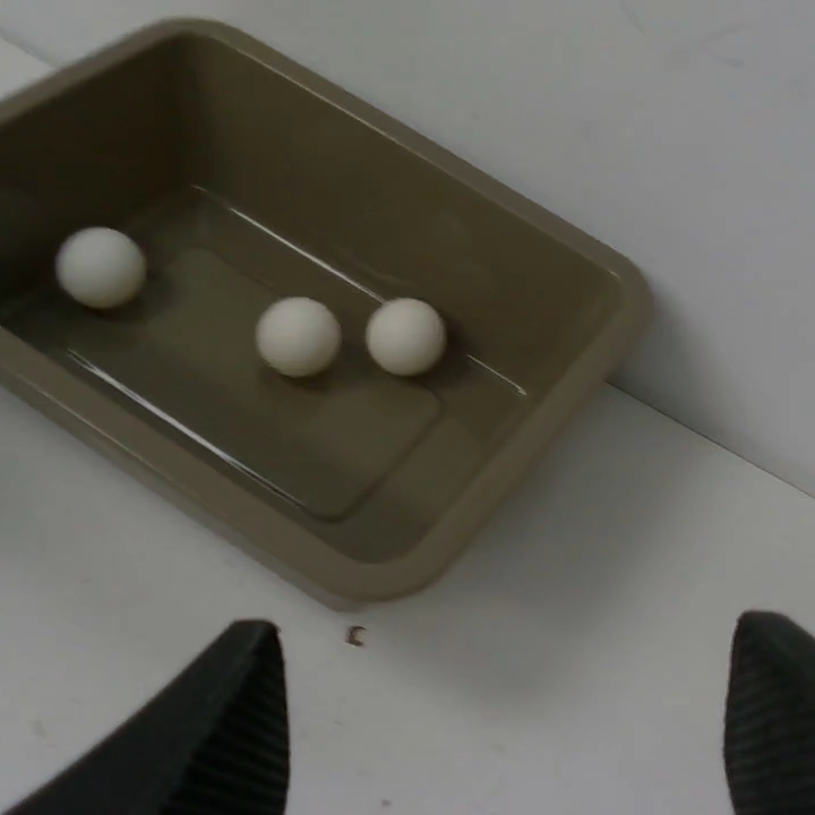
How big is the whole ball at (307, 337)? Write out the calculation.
Actual size ≈ 4.1 cm
Edge pixels: (256, 337), (340, 337)
Apparent size = 340 - 256 = 84 px
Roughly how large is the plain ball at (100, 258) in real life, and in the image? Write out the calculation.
Actual size ≈ 3.9 cm
Edge pixels: (100, 228), (100, 308)
Apparent size = 308 - 228 = 80 px
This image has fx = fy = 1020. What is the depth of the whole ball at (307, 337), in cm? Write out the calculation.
Depth = focal length · actual size / apparent size = 1020 · 4.1 / 84 = 49.8 cm
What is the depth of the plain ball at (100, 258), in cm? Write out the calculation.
Depth = focal length · actual size / apparent size = 1020 · 3.9 / 80 = 49.7 cm
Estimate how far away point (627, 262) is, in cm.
49.9
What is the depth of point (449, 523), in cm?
38.7
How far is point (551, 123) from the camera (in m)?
0.490
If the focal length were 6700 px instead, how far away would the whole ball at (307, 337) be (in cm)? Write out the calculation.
Depth = focal length · actual size / apparent size = 6700 · 4.1 / 84 = 327.0 cm
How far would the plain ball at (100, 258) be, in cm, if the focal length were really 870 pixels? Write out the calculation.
Depth = focal length · actual size / apparent size = 870 · 3.9 / 80 = 42.4 cm
